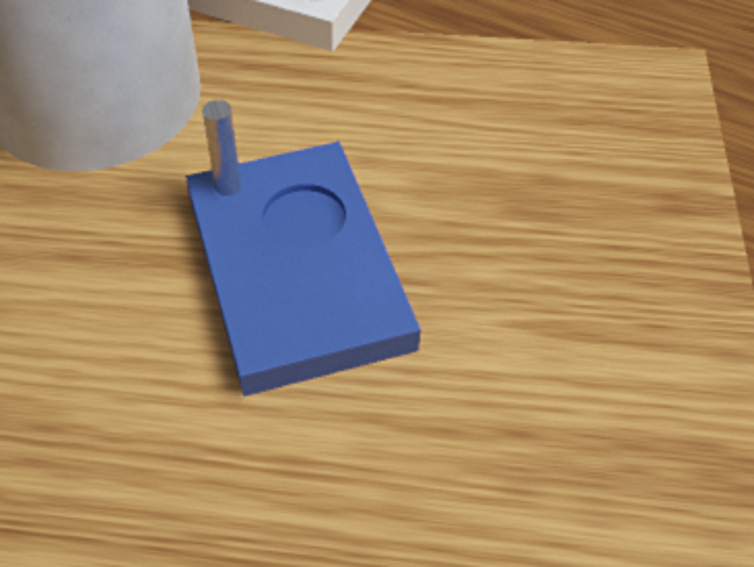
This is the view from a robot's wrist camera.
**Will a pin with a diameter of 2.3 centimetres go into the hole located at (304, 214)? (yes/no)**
Yes

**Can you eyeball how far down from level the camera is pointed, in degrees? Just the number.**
53

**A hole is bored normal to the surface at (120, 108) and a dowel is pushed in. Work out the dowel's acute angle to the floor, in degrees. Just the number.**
0

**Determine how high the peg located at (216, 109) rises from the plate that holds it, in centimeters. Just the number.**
4.9

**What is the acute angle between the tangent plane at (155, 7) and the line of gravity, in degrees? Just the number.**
0

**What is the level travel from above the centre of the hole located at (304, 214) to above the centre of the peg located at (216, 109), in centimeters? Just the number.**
4.1

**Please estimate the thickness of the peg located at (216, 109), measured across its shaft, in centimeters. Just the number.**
1.3

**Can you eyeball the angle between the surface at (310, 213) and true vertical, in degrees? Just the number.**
90

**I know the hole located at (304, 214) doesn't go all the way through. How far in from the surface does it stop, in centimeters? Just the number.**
0.5

